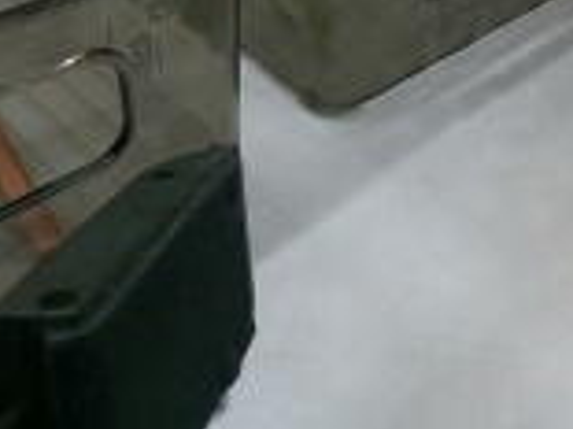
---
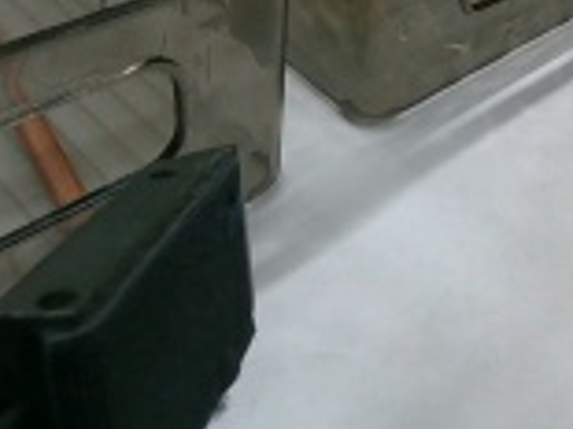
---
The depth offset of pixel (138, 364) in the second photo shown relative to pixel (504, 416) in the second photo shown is -109 millimeters.
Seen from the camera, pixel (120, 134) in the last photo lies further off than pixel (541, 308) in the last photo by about 38 millimeters.
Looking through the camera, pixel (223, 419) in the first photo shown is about 184 millimeters away.
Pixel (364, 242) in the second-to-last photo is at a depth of 216 millimeters.
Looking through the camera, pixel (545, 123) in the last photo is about 254 millimeters away.
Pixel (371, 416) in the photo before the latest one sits 184 millimeters from the camera.
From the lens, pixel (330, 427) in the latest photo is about 185 millimeters away.
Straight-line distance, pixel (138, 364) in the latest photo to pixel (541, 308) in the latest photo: 151 millimeters.
